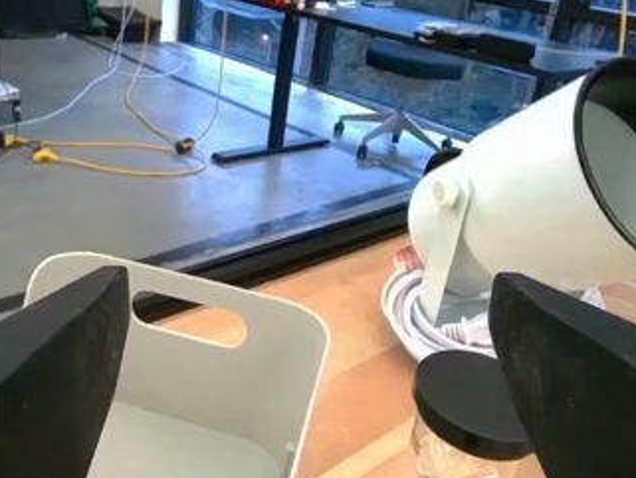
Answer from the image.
**Along the gripper's pointing direction, would the timer at x=470, y=417 lie beyond a 160 millimetres advance?**
no

**Before approaching the timer at x=470, y=417, how far must I move horizontally and vertically to be lined up?**
right: 62 millimetres / down: 87 millimetres

